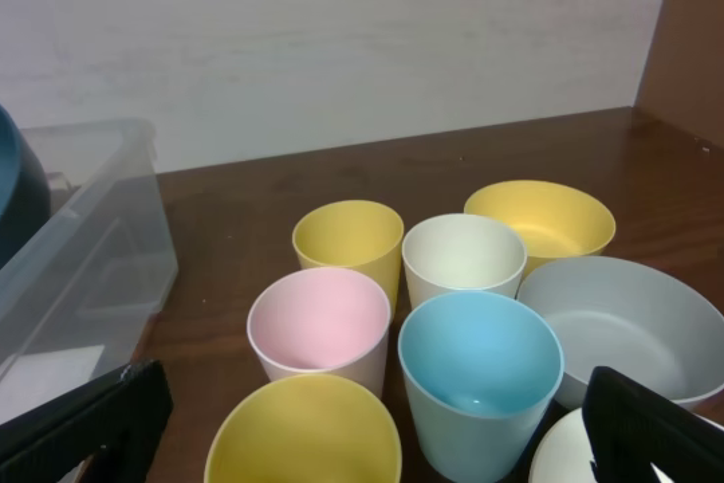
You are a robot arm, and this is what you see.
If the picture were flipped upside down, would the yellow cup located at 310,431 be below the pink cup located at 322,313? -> No.
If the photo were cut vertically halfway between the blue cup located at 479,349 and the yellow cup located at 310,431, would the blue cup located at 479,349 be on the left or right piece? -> Right.
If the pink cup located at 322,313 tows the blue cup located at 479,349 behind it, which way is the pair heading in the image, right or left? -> Left.
